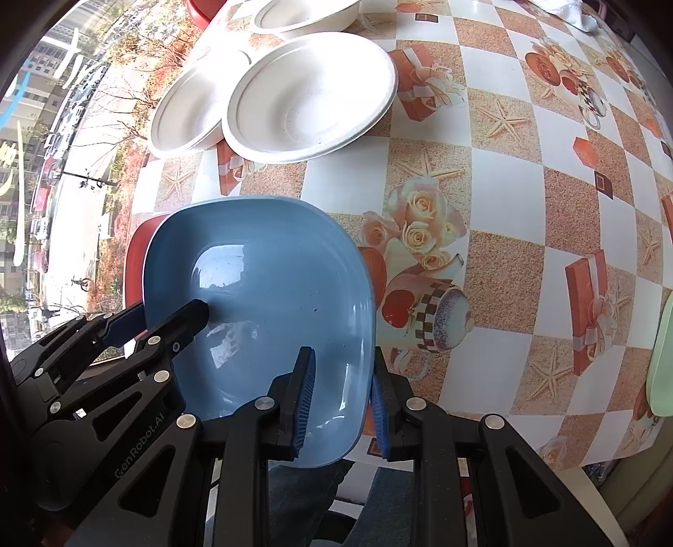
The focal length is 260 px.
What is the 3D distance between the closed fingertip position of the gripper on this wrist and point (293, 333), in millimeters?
28

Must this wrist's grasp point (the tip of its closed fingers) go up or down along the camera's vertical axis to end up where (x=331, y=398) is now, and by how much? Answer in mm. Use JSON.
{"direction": "down", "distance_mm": 22}

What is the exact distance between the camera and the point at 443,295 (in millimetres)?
187

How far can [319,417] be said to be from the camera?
12.8 cm

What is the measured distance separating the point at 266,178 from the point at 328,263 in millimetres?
151

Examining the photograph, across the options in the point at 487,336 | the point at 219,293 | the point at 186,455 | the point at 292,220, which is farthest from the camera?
the point at 487,336

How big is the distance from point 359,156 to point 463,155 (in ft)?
0.292

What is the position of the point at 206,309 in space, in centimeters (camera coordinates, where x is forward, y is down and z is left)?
(14.0, 1.3, 7.9)

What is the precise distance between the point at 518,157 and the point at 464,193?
0.226ft

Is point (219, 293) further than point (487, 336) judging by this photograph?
No

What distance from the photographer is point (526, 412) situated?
167 mm

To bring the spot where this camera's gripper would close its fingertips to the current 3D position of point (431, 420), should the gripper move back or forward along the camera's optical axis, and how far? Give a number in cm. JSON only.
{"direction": "back", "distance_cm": 5.9}

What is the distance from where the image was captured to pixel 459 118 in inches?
6.90

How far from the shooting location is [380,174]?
19.7 cm

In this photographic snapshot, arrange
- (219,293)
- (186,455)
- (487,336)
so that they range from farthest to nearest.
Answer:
1. (487,336)
2. (219,293)
3. (186,455)

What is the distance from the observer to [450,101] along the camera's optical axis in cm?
17.6

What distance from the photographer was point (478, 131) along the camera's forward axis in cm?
17.2

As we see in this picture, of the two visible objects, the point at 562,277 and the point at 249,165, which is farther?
the point at 249,165

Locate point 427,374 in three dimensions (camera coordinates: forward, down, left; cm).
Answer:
(19.2, 7.0, -7.1)

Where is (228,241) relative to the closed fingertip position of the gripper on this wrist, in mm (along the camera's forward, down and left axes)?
(5, -62, 63)

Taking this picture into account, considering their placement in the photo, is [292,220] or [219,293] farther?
[219,293]

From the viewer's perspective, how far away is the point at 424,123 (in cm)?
18.4

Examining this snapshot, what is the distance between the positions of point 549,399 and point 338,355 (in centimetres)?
20.3

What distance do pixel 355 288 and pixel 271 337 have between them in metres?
0.053

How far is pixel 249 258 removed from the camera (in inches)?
5.23

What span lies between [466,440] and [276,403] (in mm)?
63

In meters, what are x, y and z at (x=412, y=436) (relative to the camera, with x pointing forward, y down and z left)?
(0.069, 0.047, -0.023)
